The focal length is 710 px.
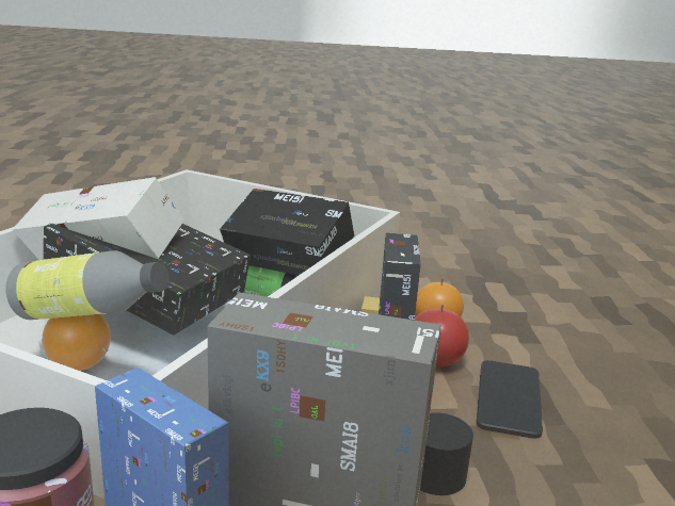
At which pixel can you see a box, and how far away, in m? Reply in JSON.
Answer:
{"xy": [107, 216], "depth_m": 0.821}

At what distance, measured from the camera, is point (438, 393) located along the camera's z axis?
0.828 metres

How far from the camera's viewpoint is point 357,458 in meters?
0.494

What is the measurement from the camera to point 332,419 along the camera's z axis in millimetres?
488

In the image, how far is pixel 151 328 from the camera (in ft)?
3.029

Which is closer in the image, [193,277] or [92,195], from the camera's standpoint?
[193,277]

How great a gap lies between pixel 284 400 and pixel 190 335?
44.8 centimetres

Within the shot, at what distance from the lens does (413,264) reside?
745 mm

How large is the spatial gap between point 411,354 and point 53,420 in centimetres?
27.7

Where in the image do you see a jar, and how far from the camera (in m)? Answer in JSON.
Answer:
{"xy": [29, 503], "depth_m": 0.480}

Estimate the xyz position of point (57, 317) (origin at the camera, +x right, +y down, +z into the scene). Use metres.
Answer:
(-0.307, 0.071, 0.772)

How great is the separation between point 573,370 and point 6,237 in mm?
745

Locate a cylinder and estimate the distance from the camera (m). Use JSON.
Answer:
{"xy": [446, 455], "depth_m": 0.644}

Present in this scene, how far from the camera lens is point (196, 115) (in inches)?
90.93

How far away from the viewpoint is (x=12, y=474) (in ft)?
1.550

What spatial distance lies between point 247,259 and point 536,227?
2.446 ft

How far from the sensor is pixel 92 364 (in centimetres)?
78.7

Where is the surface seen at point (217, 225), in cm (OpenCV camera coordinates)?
(-21.0, -4.8, 123.0)
